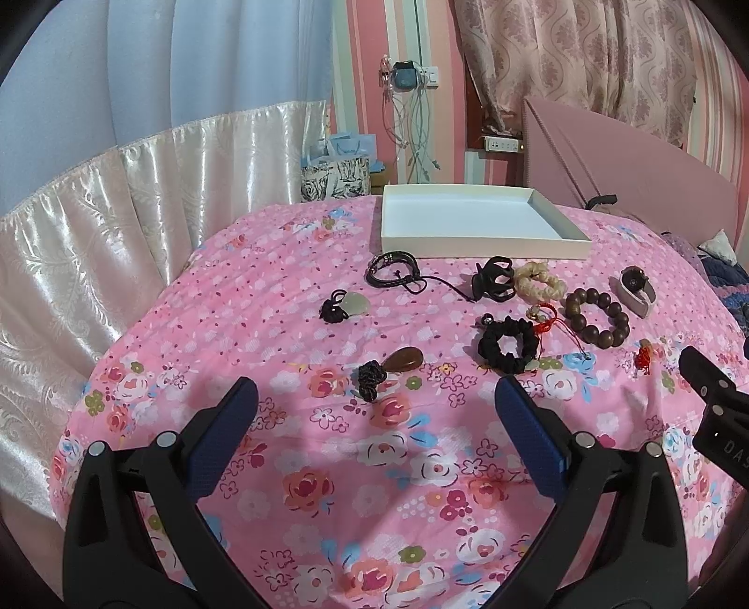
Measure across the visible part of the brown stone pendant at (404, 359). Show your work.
Actual size ≈ 3.7 cm
Opposite edges: (382, 367), (422, 354)
Size in the image = √((422 - 382)² + (367 - 354)²) = 42 px
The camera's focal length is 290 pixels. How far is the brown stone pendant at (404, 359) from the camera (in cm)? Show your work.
Distance = focal length × actual size / size in the image = 290 × 3.7 / 42 = 25.5 cm
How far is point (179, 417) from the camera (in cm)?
18.6
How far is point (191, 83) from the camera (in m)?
0.330
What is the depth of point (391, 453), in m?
0.181
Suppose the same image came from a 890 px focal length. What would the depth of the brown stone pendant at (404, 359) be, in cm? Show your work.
Distance = focal length × actual size / size in the image = 890 × 3.7 / 42 = 78.4 cm
